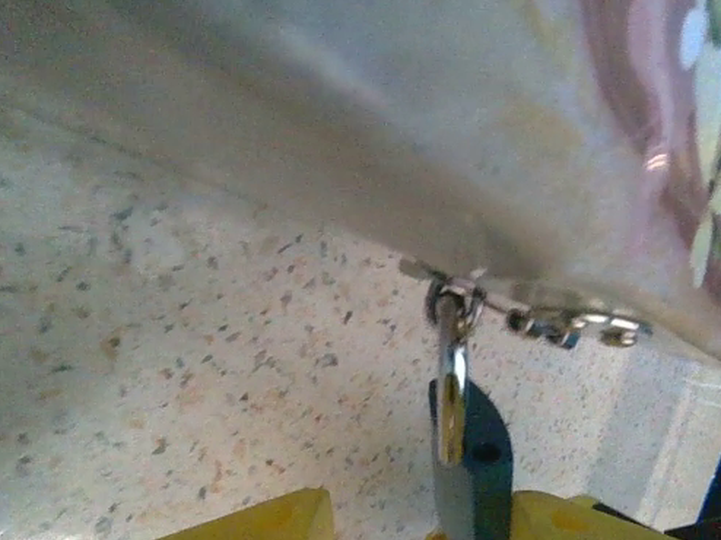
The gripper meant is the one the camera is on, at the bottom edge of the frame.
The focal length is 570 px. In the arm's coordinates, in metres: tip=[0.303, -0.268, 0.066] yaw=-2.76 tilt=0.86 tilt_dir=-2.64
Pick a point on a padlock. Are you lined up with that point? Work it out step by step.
Padlock: pixel (473, 473)
Where the gripper would land if lowered vertically: (235, 404)
Gap right in the image ~ 0.007 m
Gap up in the image ~ 0.008 m (measured parallel to the ground, though from here the point appears below the landing spot)
Image right, in the arm's axes = (cos(yaw), sin(yaw)) = (cos(-2.76), sin(-2.76)) = (-0.928, -0.372)
Image up, in the arm's axes = (-sin(yaw), cos(yaw)) = (0.372, -0.928)
Move = gap right * image right + gap up * image up = 0.007 * (-0.928, -0.372) + 0.008 * (0.372, -0.928) = (-0.004, -0.010) m
Goal = tip + move = (0.303, -0.268) + (-0.004, -0.010) = (0.299, -0.278) m
Length of the move = sqrt((-0.004)**2 + (-0.010)**2) = 0.011 m
Lined up (within 0.02 m)? 0.011 < 0.02, so yes
